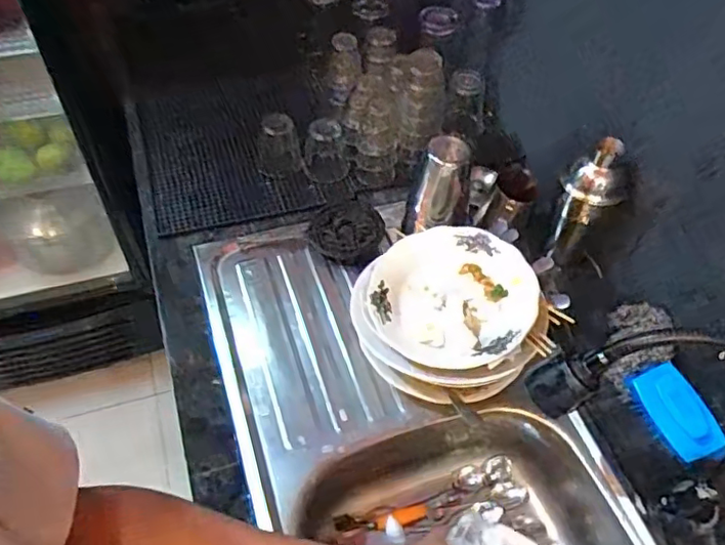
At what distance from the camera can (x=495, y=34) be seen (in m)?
0.995

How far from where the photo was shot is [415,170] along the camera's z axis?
3.049 ft

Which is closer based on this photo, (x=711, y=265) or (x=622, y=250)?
(x=711, y=265)

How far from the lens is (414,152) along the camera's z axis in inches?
36.31

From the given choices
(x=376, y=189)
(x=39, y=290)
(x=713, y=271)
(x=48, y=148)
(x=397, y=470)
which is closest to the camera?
(x=713, y=271)

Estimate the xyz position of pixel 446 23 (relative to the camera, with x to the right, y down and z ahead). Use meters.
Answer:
(0.132, -0.390, 0.945)

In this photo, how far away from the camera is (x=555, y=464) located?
32.84 inches

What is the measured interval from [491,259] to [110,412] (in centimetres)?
125.8

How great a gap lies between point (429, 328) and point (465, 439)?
0.214 m

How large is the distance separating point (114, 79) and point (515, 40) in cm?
89.3

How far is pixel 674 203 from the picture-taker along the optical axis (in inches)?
28.28

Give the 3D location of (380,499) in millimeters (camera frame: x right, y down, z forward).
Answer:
(22, 281, 750)

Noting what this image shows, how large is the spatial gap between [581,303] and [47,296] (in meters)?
1.195

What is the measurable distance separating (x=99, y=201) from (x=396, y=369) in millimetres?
908

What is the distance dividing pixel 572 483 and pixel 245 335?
18.67 inches

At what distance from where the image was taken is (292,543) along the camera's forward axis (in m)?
0.448

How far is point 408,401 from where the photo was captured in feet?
2.313

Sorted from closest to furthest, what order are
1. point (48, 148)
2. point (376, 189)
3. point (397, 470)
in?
point (397, 470), point (376, 189), point (48, 148)

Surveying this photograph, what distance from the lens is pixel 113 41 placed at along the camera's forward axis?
1.295 meters

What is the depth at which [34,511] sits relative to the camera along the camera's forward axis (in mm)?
351

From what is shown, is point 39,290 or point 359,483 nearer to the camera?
point 359,483

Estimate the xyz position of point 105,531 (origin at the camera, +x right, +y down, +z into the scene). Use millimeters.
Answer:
(-178, 179, 420)

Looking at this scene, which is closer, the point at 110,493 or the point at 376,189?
the point at 110,493
